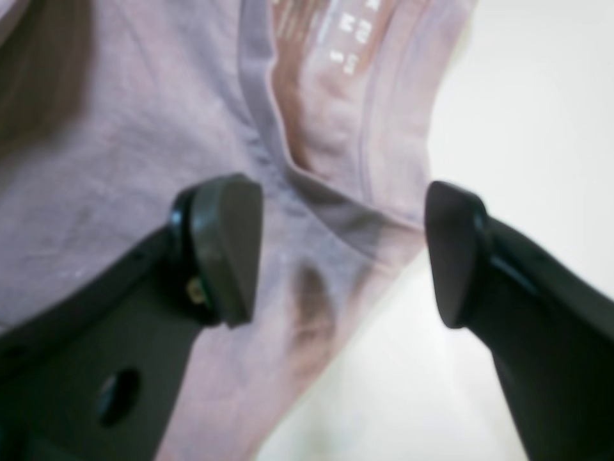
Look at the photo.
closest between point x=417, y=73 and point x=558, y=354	Point x=558, y=354
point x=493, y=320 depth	2.9 in
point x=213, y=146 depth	5.9 in
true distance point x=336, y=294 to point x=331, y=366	1.5 in
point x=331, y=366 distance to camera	6.8 in
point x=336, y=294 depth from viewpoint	6.5 in
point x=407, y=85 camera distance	6.0 in
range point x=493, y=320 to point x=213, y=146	4.8 in
